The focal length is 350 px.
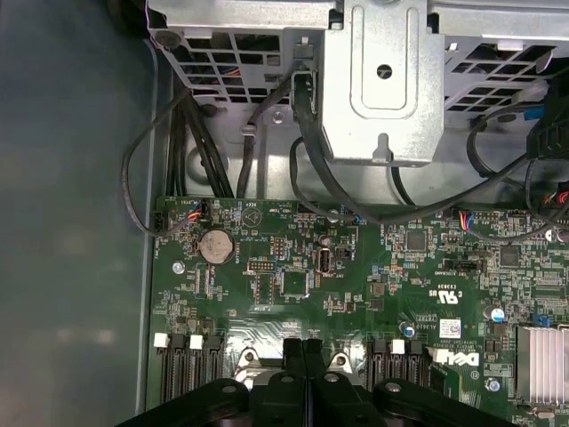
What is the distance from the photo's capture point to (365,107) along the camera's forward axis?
0.455 feet

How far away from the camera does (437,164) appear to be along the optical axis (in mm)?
233

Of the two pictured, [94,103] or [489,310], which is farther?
[489,310]

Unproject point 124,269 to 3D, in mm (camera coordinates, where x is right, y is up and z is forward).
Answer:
(-84, -28, 188)

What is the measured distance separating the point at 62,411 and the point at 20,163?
98mm

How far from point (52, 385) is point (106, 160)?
0.095 m

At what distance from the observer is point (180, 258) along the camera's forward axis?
218 millimetres

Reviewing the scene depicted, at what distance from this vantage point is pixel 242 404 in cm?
10.1

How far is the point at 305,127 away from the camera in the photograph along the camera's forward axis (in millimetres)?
151

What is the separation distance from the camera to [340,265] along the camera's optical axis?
21.7 centimetres

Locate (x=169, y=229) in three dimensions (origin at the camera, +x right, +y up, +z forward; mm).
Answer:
(-70, -7, 219)

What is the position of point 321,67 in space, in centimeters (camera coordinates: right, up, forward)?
(1.6, 6.2, 14.6)

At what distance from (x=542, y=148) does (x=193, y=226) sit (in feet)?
0.628

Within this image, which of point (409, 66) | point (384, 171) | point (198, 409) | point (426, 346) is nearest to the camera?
point (198, 409)

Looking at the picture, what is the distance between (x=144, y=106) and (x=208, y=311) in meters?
0.127

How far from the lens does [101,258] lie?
0.163 meters

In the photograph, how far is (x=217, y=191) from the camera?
0.229 m

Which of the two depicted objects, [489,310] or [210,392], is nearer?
[210,392]

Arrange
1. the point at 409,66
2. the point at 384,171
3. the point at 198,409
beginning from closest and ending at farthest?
the point at 198,409 < the point at 409,66 < the point at 384,171

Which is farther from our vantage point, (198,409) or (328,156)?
(328,156)

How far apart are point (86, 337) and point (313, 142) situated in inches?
5.09

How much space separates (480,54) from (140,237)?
19.8 cm

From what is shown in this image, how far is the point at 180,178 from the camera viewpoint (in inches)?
9.22
